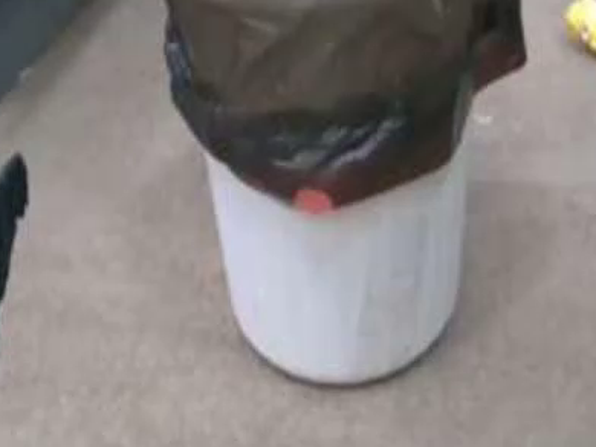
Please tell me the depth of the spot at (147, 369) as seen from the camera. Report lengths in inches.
Close to 24.2 inches.
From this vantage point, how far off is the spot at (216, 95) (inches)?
Looks like 19.2 inches.
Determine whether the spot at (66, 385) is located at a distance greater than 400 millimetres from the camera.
Yes
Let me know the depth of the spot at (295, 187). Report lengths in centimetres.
About 49.9 centimetres.
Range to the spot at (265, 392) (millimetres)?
It's roughly 587 millimetres from the lens.
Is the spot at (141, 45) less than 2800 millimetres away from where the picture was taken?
Yes
